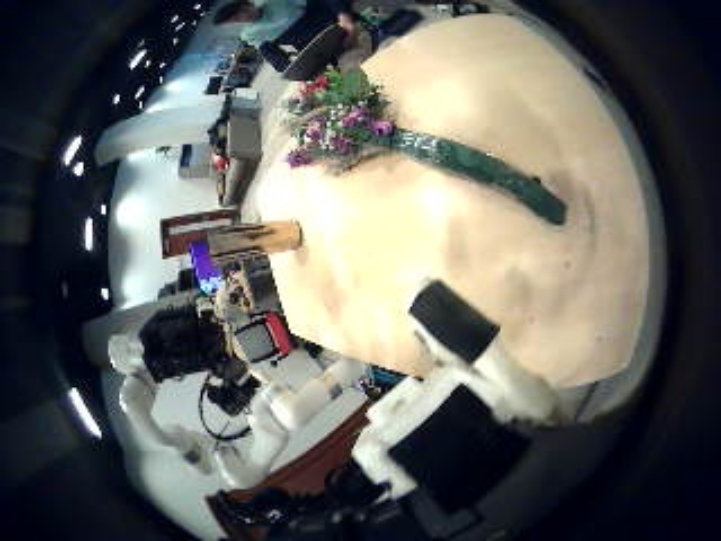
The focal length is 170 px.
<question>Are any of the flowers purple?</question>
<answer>Yes, several are.</answer>
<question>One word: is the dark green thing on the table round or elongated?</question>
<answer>Elongated</answer>
<question>How far apart are the bouquet at pixel 384,140 and the spot at pixel 417,188 in real space, point to point (inches)?</question>
<answer>3.9</answer>
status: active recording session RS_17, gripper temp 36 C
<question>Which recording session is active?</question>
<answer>RS_17</answer>
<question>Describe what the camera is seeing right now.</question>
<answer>A fisheye view of a light wooden table with a bunch of flowers and a long dark green item on it, with white robot parts and a cluttered room around it.</answer>
<question>depth of the spot at pixel 483,246
I need it in inches.</question>
<answer>8.7</answer>
